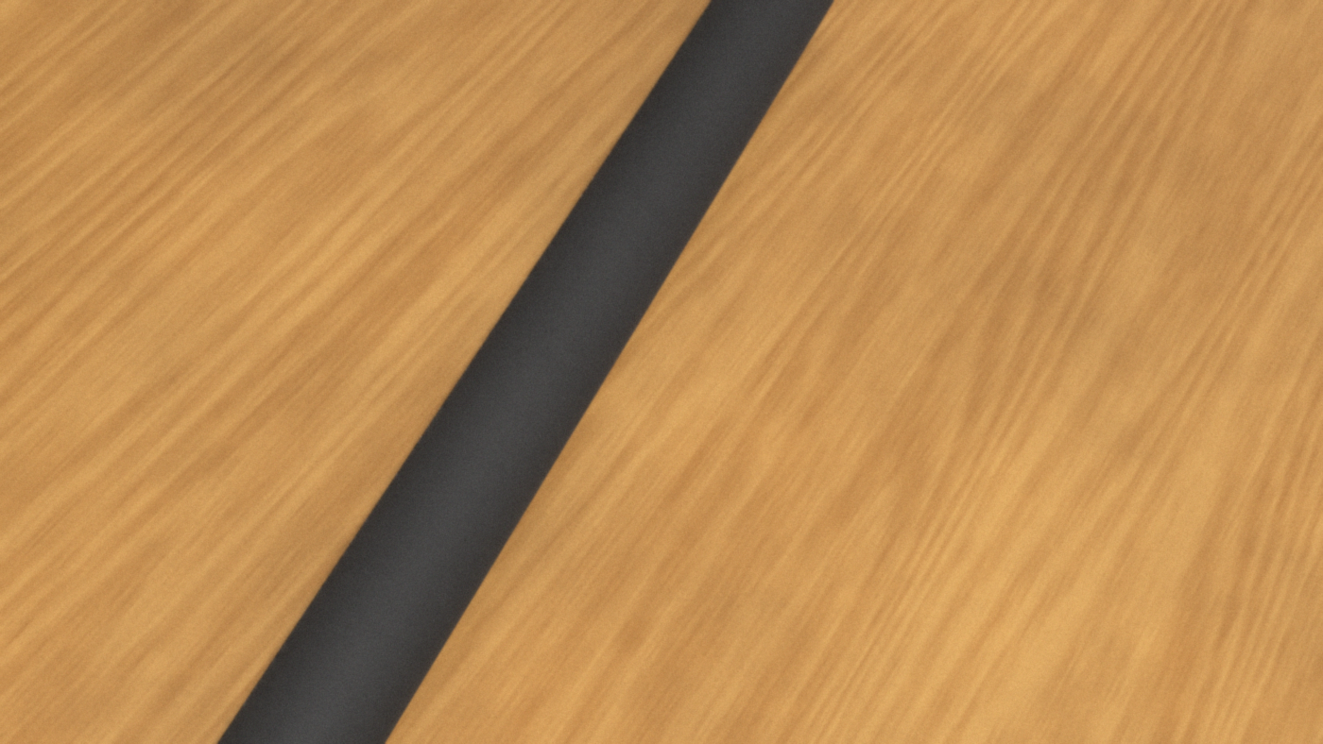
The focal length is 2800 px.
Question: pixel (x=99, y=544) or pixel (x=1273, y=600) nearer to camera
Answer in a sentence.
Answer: The closer one is pixel (x=99, y=544).

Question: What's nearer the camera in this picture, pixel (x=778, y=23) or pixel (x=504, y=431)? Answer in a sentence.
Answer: Pixel (x=504, y=431) sits closer.

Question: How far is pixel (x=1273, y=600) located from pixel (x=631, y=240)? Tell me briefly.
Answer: roughly 6.4 inches

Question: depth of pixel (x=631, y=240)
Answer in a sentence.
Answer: The depth is 22.9 inches.

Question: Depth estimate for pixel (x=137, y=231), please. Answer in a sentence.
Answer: I'd estimate 22.5 inches.

